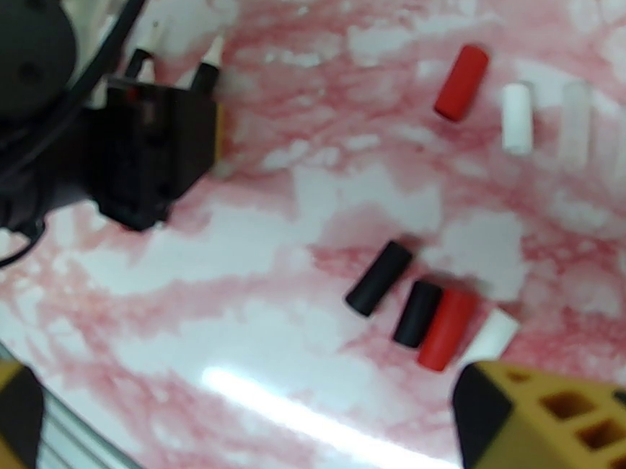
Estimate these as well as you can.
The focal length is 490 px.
Query: What is the two-direction offset between the gripper axis and the small white cap at (516, 117)?
Result: Right by 121 millimetres and up by 15 millimetres.
Query: How far would my fingertips travel in a straight line to get to the red cap at (446, 328)?
Result: 133 millimetres.
Query: Give me the side offset to the black cap at (378, 278), measured from the fingertips.
Result: Right by 58 millimetres.
Query: Along the line the hand is pointing, how far ahead of the fingertips does the black cap at (378, 278) lie?
Result: 109 millimetres.
